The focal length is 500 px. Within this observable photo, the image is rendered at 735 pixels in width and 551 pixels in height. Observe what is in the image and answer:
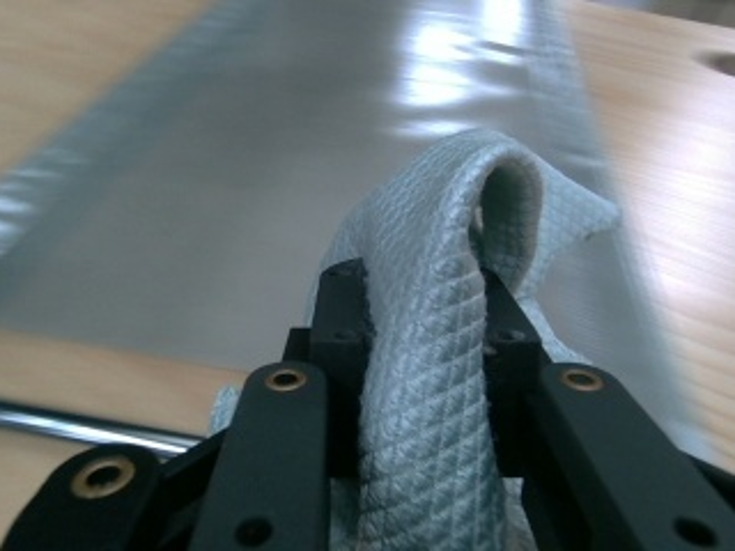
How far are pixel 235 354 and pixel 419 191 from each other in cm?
9.7

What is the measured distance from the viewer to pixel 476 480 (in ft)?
0.237

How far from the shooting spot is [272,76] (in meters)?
0.307

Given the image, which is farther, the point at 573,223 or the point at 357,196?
the point at 357,196

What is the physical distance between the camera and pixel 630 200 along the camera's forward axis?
0.228 meters

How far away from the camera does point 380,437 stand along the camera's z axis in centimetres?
7.3

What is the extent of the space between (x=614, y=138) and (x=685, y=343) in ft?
0.457

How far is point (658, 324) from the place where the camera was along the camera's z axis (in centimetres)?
17.6

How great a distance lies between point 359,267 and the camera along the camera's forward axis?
0.099 m

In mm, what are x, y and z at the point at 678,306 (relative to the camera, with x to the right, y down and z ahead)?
(114, 11, 183)

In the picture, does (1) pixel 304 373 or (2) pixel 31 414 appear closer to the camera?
(1) pixel 304 373

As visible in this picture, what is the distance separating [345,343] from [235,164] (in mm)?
183

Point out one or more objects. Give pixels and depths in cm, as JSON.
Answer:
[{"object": "pale quilted cloth", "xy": [453, 276], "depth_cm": 8.1}, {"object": "low chrome bar", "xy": [19, 414], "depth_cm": 14.4}]

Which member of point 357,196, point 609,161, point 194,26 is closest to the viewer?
point 357,196

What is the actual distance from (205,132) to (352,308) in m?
0.205

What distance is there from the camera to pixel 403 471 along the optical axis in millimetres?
71

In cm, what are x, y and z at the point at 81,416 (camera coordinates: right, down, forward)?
(-8.3, 4.1, 14.4)

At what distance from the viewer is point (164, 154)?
242 millimetres
